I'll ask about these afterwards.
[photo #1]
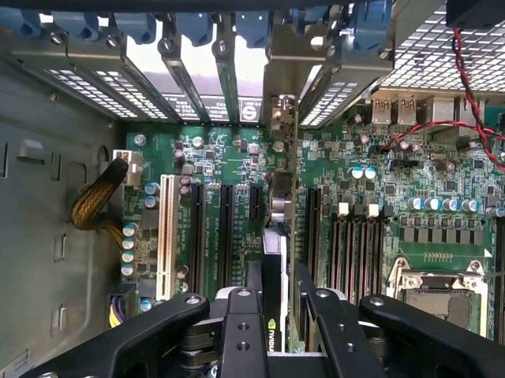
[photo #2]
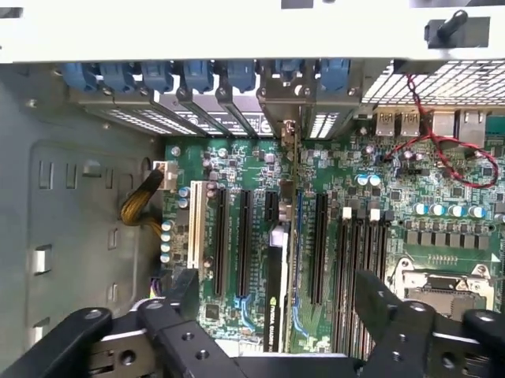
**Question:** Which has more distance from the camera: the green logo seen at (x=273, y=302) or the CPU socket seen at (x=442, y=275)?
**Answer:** The CPU socket.

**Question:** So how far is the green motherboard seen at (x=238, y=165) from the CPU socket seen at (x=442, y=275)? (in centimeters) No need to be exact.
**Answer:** Around 18 cm.

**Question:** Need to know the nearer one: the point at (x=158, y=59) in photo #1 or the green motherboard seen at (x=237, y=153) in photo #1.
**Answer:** The point at (x=158, y=59) in photo #1.

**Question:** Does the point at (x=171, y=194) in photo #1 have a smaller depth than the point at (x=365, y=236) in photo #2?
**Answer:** Yes.

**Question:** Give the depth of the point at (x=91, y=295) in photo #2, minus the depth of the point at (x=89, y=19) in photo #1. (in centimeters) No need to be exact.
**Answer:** 9 cm.

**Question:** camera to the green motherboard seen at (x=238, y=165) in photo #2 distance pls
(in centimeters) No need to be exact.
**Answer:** Around 26 cm.

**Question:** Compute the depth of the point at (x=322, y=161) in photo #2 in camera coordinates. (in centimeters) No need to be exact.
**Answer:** Around 25 cm.

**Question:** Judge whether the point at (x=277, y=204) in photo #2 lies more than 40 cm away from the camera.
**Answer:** No.

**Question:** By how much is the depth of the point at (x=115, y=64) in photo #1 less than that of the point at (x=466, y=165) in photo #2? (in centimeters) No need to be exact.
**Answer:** 12 cm.

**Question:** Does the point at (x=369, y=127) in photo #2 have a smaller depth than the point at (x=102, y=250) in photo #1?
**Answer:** No.

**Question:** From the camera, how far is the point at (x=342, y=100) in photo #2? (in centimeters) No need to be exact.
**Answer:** Around 15 cm.

